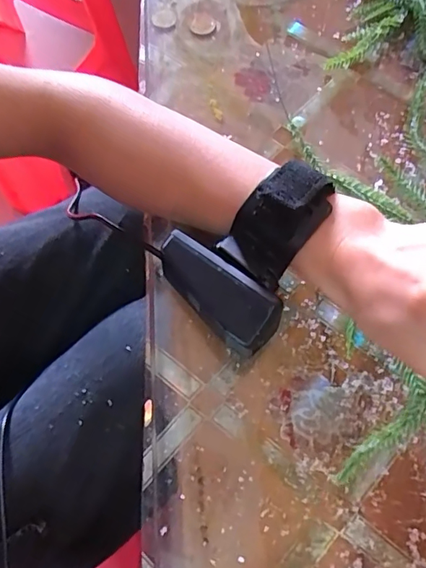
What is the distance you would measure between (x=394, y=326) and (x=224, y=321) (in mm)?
81

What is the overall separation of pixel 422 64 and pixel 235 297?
0.769ft

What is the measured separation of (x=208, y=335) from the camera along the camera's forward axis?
10.83 inches

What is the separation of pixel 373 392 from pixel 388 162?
147mm

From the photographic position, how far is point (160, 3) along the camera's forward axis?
36.8 centimetres

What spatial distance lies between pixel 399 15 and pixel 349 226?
0.208 meters

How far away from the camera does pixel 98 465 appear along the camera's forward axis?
32.9cm

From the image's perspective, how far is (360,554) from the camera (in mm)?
234

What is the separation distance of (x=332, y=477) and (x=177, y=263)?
13.2 cm

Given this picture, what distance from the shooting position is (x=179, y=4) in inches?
14.44

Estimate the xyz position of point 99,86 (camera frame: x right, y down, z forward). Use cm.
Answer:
(-6.6, -11.5, 28.4)

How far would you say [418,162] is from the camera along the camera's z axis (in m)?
0.311

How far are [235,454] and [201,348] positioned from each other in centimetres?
5.8

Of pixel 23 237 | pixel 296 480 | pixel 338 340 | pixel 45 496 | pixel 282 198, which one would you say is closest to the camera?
pixel 282 198

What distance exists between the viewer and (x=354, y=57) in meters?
0.340

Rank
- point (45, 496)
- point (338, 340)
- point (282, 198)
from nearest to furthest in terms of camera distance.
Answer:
point (282, 198)
point (338, 340)
point (45, 496)

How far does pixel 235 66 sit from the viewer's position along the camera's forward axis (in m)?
0.346

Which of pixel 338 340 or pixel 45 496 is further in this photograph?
pixel 45 496

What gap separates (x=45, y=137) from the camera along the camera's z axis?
27.1cm

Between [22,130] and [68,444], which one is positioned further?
[68,444]

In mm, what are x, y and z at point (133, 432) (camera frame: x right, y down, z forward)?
(-54, 101, 335)

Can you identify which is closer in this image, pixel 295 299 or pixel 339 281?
pixel 339 281

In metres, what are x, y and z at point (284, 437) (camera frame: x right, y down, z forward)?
(0.037, 0.080, 0.259)
